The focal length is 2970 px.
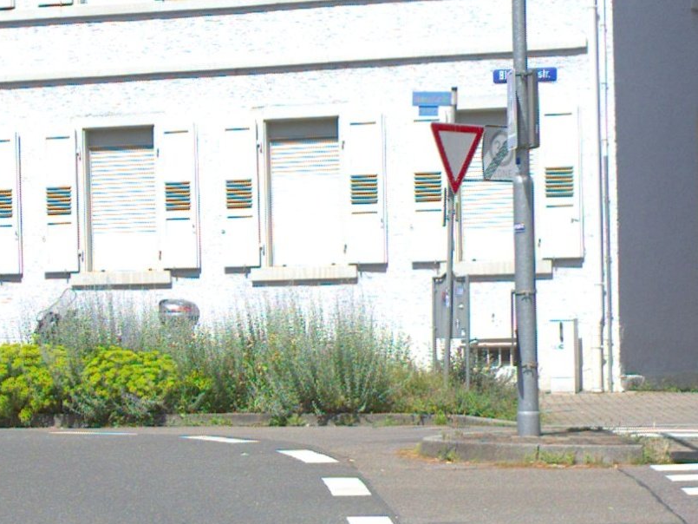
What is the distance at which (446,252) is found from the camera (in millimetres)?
37660

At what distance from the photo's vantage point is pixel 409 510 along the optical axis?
705 inches

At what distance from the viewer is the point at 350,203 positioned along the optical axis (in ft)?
126

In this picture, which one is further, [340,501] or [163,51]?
[163,51]

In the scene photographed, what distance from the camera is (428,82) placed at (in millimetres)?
37775

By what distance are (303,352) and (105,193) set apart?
29.3 feet

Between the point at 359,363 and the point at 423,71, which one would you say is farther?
the point at 423,71

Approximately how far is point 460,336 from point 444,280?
29.0 inches

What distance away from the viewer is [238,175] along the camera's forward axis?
38628 millimetres

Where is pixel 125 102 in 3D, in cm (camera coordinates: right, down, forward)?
(-296, -209, 3920)

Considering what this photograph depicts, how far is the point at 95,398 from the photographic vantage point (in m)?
31.5

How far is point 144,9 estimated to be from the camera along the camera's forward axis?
39.1 meters

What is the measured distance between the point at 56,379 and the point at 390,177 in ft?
24.4

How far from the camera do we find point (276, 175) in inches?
1512

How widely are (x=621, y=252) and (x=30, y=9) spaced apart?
28.5 ft

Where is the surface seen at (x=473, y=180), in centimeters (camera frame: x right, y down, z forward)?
(128, -82, 3057)

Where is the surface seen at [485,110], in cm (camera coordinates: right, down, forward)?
(172, -189, 3760)

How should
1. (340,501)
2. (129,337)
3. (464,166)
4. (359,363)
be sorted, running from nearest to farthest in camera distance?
(340,501), (359,363), (129,337), (464,166)

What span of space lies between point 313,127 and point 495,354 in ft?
24.5

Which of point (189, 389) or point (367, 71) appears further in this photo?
point (367, 71)

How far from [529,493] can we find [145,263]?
20.4 m

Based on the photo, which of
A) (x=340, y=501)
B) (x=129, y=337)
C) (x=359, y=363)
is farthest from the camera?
(x=129, y=337)

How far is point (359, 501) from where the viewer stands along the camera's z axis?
60.7 ft
